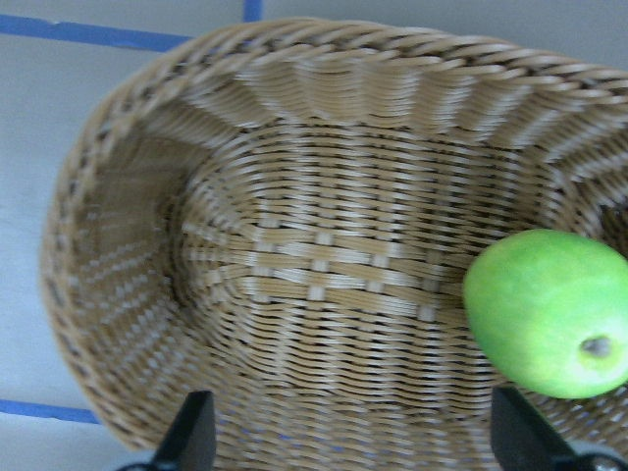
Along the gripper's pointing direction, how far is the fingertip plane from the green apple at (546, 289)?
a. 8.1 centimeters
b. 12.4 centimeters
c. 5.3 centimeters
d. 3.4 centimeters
c
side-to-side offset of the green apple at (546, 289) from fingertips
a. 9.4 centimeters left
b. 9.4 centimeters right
b
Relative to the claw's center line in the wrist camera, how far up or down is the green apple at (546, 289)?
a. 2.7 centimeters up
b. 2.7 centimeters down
a
